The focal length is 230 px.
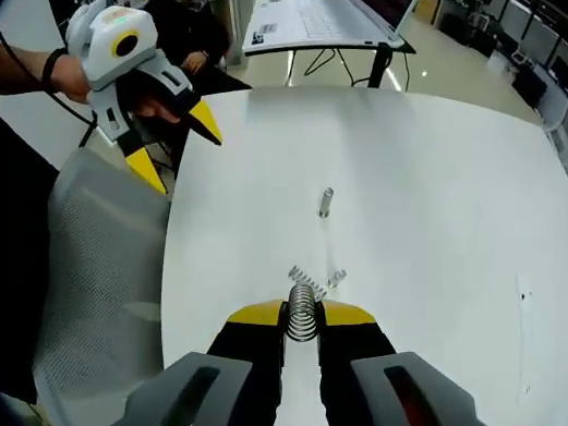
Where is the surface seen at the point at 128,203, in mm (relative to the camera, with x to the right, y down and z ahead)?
(-212, -11, 262)

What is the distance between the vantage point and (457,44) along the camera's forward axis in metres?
2.406

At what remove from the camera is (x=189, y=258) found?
0.944 feet

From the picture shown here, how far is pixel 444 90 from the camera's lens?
1648 mm

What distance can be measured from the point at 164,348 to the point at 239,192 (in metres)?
0.247

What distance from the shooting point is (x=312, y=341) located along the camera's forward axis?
0.240 metres

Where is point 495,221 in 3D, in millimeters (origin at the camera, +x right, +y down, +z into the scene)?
(377, 22, 284)

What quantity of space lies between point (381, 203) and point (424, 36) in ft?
13.198

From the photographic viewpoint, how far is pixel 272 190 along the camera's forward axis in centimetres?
32.7

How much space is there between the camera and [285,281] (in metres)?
0.272

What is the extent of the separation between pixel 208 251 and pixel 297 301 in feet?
0.656

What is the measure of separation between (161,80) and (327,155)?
260 mm

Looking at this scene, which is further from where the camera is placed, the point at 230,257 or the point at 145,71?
the point at 230,257

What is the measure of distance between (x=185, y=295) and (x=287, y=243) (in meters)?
0.151

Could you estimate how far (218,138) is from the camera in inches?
8.37

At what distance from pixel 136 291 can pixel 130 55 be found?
0.277 m

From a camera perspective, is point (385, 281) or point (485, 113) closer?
point (385, 281)

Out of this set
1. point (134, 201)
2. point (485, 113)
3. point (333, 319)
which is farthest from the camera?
point (485, 113)

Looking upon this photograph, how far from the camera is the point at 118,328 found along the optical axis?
0.211 meters

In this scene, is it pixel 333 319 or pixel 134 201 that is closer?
pixel 333 319

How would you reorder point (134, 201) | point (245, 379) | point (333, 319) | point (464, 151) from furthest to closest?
1. point (464, 151)
2. point (134, 201)
3. point (333, 319)
4. point (245, 379)

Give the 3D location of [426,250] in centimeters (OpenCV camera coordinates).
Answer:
(19.9, 5.4, 27.7)

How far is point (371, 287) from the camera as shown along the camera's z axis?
26.3 cm
